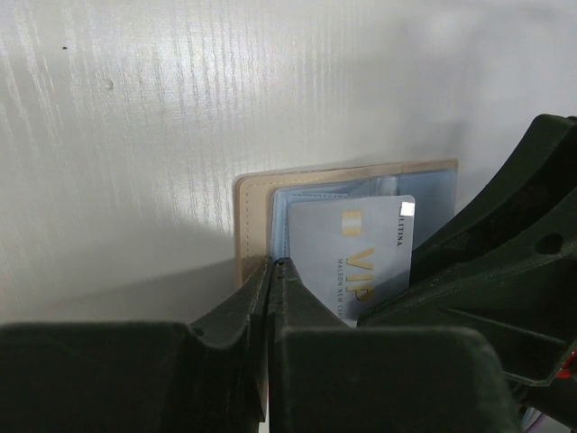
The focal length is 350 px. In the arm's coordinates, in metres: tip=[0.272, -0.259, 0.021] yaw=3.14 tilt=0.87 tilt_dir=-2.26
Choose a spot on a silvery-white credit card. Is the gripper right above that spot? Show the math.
Silvery-white credit card: pixel (349, 244)
Where the gripper would land: (268, 261)
Offset right in the image ~ 0.027 m
Offset up in the image ~ 0.008 m
Image right, in the arm's axes = (cos(yaw), sin(yaw)) = (cos(3.14), sin(3.14)) = (-1.000, 0.002)
Image up, in the arm's axes = (-sin(yaw), cos(yaw)) = (-0.002, -1.000)
Move = offset right * image right + offset up * image up = 0.027 * (-1.000, 0.002) + 0.008 * (-0.002, -1.000) = (-0.027, -0.008) m
New position = tip + move = (0.272, -0.259) + (-0.027, -0.008) = (0.245, -0.267) m
Length of the move = sqrt((-0.027)**2 + (-0.008)**2) = 0.028 m
Lined up (within 0.02 m)? 0.028 >= 0.02, so no
